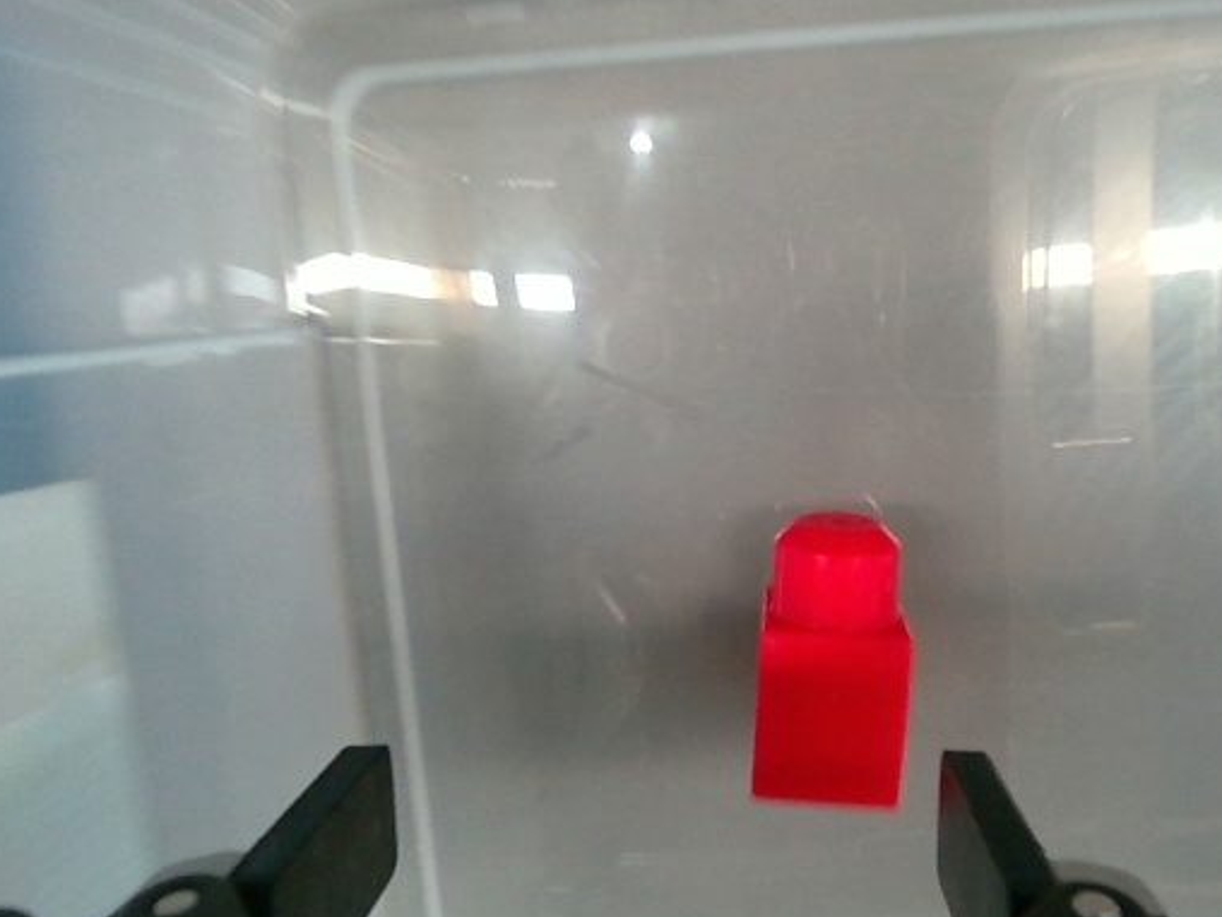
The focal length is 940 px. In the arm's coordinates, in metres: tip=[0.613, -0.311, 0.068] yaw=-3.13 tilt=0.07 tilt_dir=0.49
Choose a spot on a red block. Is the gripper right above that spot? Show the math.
Red block: pixel (838, 648)
Where the gripper would land: (699, 674)
Gap right in the picture ≈ 0.031 m
Gap up in the picture ≈ 0.021 m
Picture right, in the arm's axes = (cos(yaw), sin(yaw)) = (cos(-3.13), sin(-3.13)) = (-1.000, -0.012)
Picture up, in the arm's axes = (-sin(yaw), cos(yaw)) = (0.012, -1.000)
Move = gap right × picture right + gap up × picture up = 0.031 × (-1.000, -0.012) + 0.021 × (0.012, -1.000) = (-0.031, -0.021) m
Target = tip + move = (0.613, -0.311) + (-0.031, -0.021) = (0.582, -0.332) m
Length of the move = √((-0.031)² + (-0.021)²) = 0.037 m
Lined up (within 0.02 m)? 0.037 ≥ 0.02, so no
